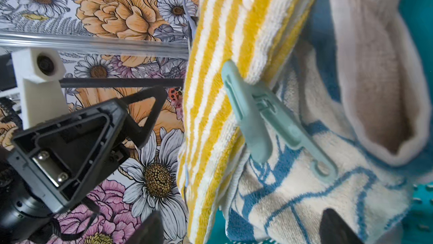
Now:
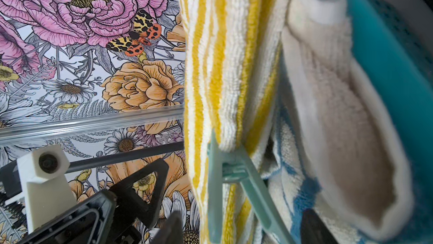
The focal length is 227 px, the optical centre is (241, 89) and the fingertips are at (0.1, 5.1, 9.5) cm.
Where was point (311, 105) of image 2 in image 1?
[351, 45]
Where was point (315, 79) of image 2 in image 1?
[361, 21]
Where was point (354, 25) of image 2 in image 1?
out of view
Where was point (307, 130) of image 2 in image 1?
[341, 68]
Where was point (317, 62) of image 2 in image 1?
[365, 6]
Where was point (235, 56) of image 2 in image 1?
out of view
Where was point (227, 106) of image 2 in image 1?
[265, 38]
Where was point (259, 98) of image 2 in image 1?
[286, 38]
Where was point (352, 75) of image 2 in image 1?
[393, 25]
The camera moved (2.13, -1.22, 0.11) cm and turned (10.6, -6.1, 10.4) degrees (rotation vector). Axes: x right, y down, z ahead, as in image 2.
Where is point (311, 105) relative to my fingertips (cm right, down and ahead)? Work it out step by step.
Match in image 1: (351, 45)
Lens distortion: small
Without the rotation = (351, 45) rotated by (-10.6, 6.1, -10.4) degrees = (372, 64)
Parallax in x = 372 - 311 = 61 px
Pixels from centre = 372 - 241 = 131 px
Depth = (focal length × move right - pixels from centre × move ahead) / parallax = (227 × 2.13 - 131 × 0.11) / 61 = (483.51 - 14.41) / 61 = 469.1 / 61 = 7.7 cm
Right of the camera = (x - centre x) × depth / focal length = (311 - 241) × 7.7 / 227 = 2.4 cm
Down from the camera = (y - centre y) × depth / focal length = (105 - 89) × 7.7 / 227 = 0.5 cm
From the fingertips = (right, down, depth) - fingertips = (2.4, 0.5, 7.7) - (0.1, 5.1, 9.5) = (2.3, -4.6, -1.8) cm
Between the fingers? no
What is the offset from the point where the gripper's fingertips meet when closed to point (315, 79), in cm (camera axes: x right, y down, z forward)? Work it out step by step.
Match in image 1: (361, 21)
Lens distortion: small
Without the rotation = (361, 21) rotated by (-10.6, 6.1, -10.4) degrees = (376, 39)
Parallax in x = 376 - 315 = 61 px
Pixels from centre = 376 - 241 = 135 px
Depth = (focal length × move right - pixels from centre × move ahead) / parallax = (227 × 2.13 - 135 × 0.11) / 61 = (483.51 - 14.85) / 61 = 468.66 / 61 = 7.7 cm
Right of the camera = (x - centre x) × depth / focal length = (315 - 241) × 7.7 / 227 = 2.5 cm
Down from the camera = (y - centre y) × depth / focal length = (79 - 89) × 7.7 / 227 = -0.3 cm
From the fingertips = (right, down, depth) - fingertips = (2.5, -0.3, 7.7) - (0.1, 5.1, 9.5) = (2.4, -5.4, -1.8) cm
Between the fingers? no
